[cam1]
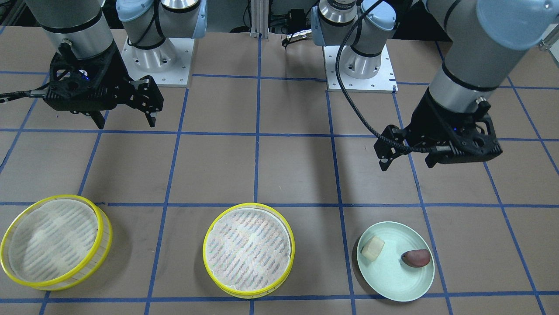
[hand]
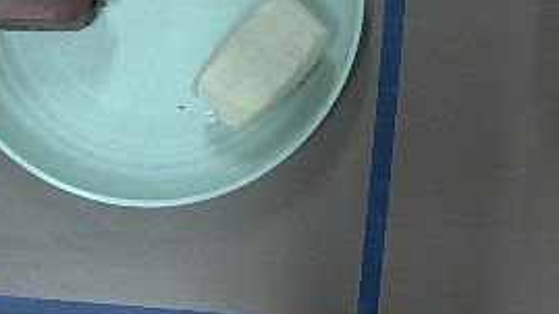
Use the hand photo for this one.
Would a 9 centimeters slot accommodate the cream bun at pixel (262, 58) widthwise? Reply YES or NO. YES
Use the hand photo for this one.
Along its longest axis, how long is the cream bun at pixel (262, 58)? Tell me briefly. About 6.2 centimeters.
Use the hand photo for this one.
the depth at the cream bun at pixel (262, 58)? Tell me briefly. Maybe 42.4 centimeters.
